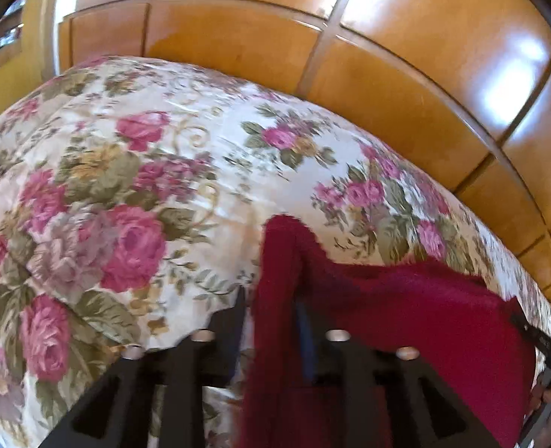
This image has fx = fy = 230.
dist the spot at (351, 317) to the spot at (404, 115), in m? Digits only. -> 0.378
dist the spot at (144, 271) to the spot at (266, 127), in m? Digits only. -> 0.187
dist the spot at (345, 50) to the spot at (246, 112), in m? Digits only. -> 0.227
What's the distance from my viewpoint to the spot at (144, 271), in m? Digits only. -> 0.119
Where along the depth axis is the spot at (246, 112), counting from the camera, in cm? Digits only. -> 24.3
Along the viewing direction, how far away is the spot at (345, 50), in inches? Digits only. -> 11.6
